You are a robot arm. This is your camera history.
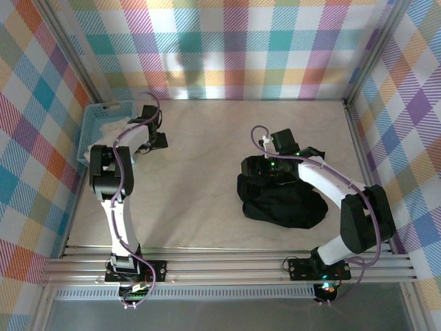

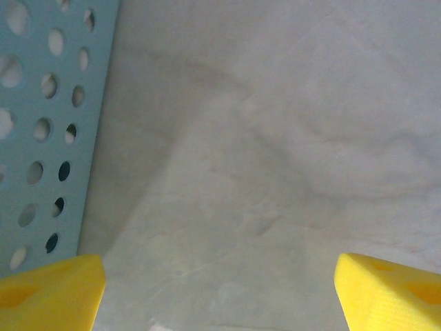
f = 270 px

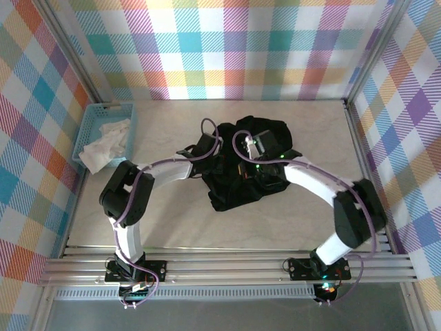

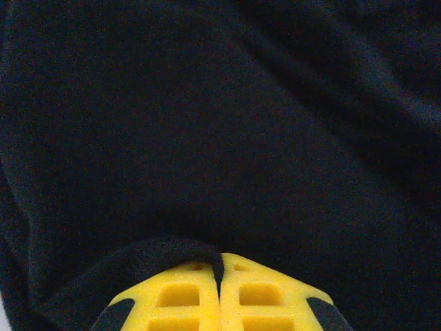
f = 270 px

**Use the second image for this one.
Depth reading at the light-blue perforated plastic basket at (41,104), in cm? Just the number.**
9.9

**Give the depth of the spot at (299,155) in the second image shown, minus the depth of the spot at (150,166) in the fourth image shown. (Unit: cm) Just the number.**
2.1

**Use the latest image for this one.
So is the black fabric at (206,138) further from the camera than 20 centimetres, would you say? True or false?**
false

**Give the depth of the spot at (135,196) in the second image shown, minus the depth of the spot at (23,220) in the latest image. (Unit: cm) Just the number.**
2.8

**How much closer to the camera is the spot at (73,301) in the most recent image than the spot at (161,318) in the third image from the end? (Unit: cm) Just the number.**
4.0

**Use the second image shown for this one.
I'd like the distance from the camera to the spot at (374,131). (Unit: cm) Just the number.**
11.4

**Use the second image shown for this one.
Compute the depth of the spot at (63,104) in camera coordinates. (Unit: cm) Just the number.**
10.9

